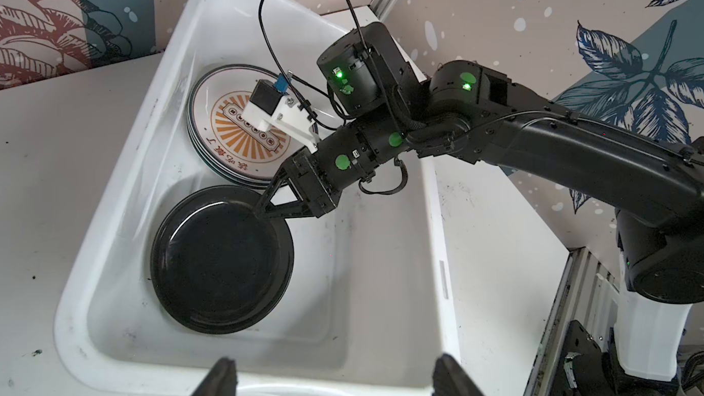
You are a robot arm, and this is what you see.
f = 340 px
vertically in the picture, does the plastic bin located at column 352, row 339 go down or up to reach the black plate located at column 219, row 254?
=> up
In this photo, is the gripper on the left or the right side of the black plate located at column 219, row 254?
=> right
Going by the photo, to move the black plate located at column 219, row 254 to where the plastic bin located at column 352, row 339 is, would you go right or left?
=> right
